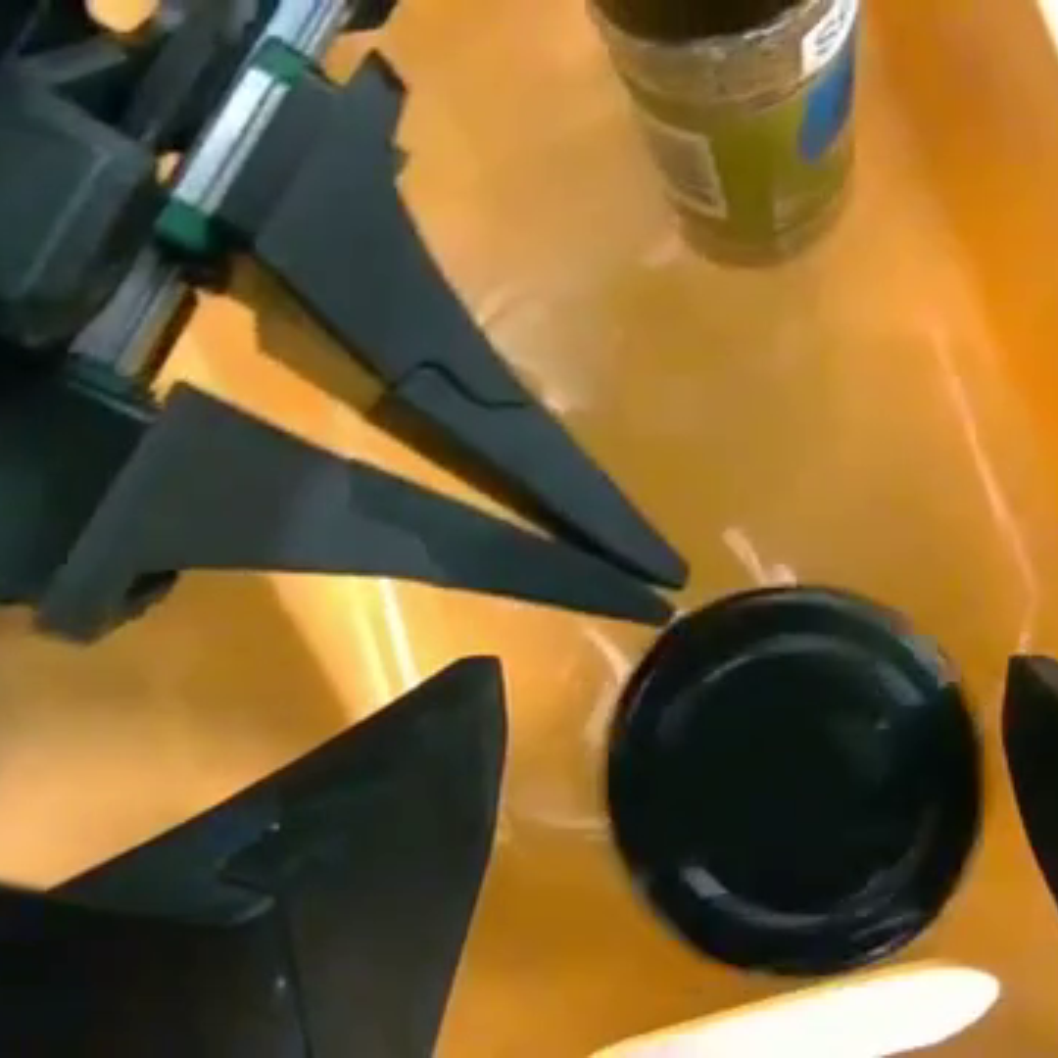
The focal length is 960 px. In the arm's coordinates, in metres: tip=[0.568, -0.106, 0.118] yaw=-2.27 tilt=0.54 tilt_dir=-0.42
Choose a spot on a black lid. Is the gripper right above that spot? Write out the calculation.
Black lid: at (797, 774)
Going straight down, the gripper lands at: (769, 692)
Gap right in the image: about 0.003 m
Gap up in the image: about -0.009 m
Image right, in the arm's axes = (cos(yaw), sin(yaw)) = (cos(-2.27), sin(-2.27)) = (-0.644, -0.765)
Image up, in the arm's axes = (-sin(yaw), cos(yaw)) = (0.765, -0.644)
Move = gap right * image right + gap up * image up = 0.003 * (-0.644, -0.765) + (-0.009) * (0.765, -0.644) = (-0.009, 0.004) m
Goal = tip + move = (0.568, -0.106) + (-0.009, 0.004) = (0.559, -0.102) m
Distance to move = sqrt((-0.009)^2 + 0.004^2) = 0.010 m
Lined up (within 0.02 m)? 0.010 < 0.02, so yes
